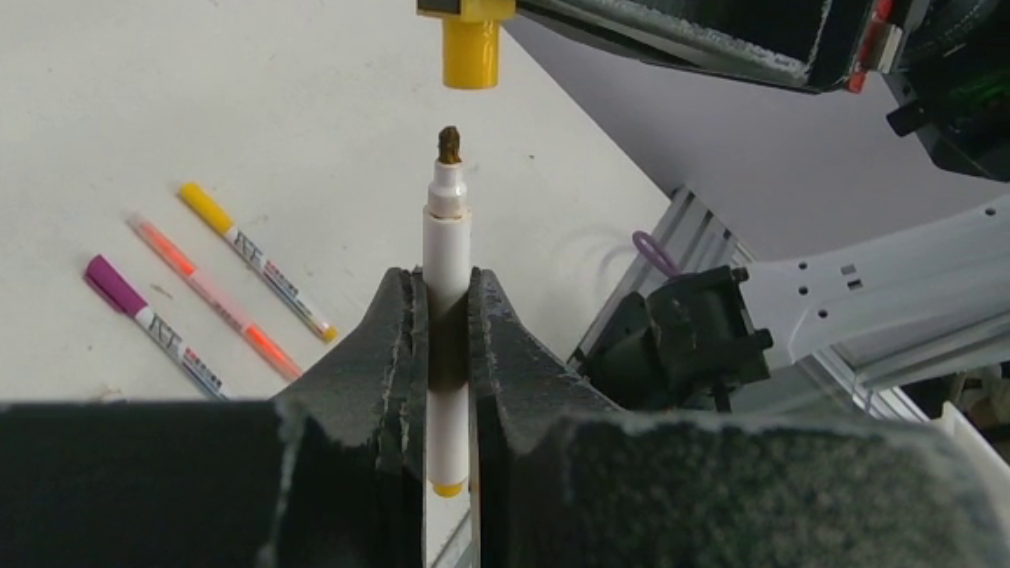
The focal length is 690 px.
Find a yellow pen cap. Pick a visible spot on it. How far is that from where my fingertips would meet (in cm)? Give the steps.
Where the fingertips would meet: at (452, 287), depth: about 14.9 cm
Yellow pen cap: at (196, 198), depth: about 45.0 cm
Ahead = object depth - fingertip depth = 45.0 - 14.9 = 30.1 cm
Right of the fingertips: about -16.8 cm
Down from the fingertips: about -2.2 cm
Total distance = sqrt(ahead^2 + right^2 + down^2) = sqrt(30.1^2 + (-16.8)^2 + (-2.2)^2) = 34.5 cm
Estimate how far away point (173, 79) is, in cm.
50.0
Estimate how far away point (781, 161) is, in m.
0.714
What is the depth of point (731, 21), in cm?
14.1
